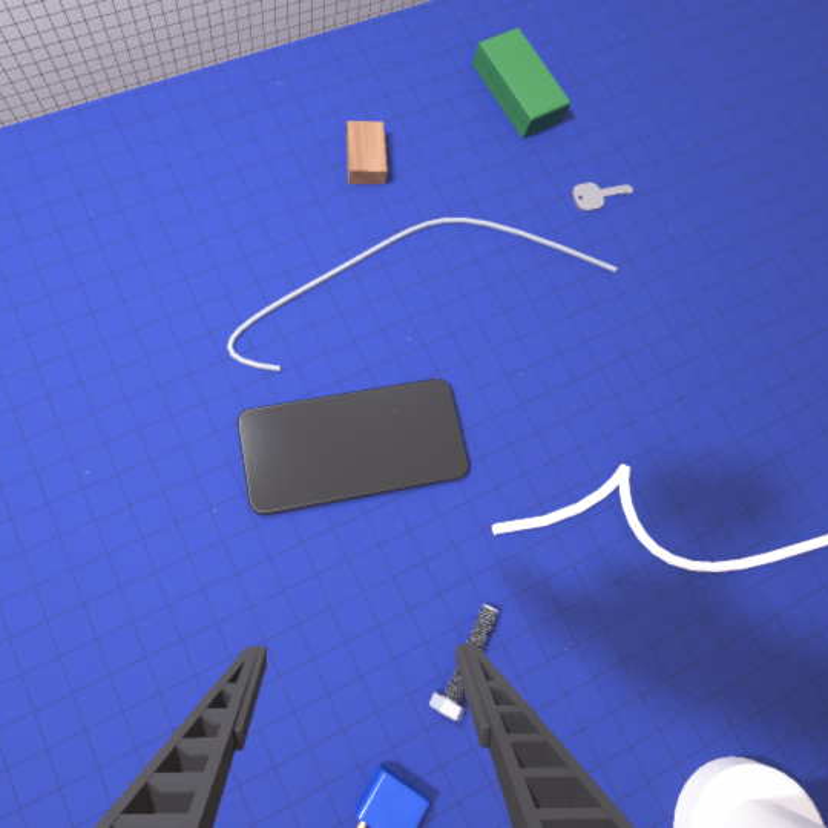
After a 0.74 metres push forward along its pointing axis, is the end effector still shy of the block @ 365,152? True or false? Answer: false
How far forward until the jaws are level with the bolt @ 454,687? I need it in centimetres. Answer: 21.3
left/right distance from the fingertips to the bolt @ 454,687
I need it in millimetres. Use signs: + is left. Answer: -58
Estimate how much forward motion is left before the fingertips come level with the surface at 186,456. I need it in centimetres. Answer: 26.5
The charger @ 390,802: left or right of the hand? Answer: right
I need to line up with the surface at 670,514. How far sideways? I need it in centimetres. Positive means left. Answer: -22.1
